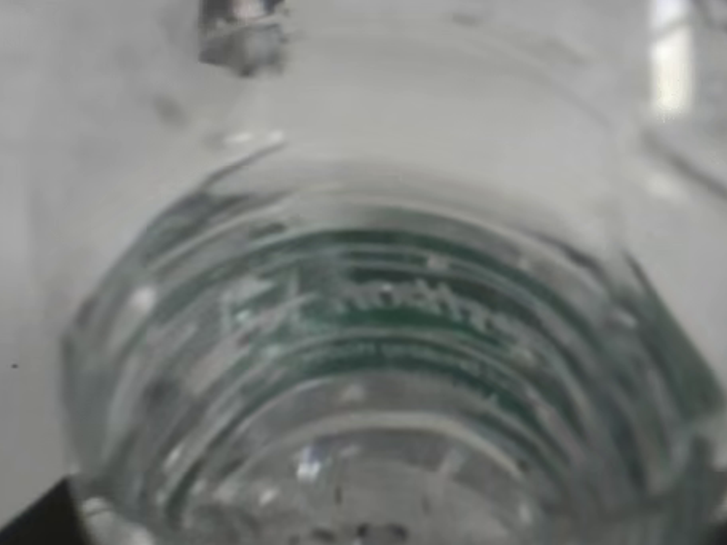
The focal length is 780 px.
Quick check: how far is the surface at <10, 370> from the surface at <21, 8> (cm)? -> Around 26.0 cm.
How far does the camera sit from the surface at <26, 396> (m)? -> Close to 0.180 m.
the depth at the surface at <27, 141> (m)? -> I'd estimate 0.274 m.
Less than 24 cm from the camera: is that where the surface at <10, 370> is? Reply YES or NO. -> YES.
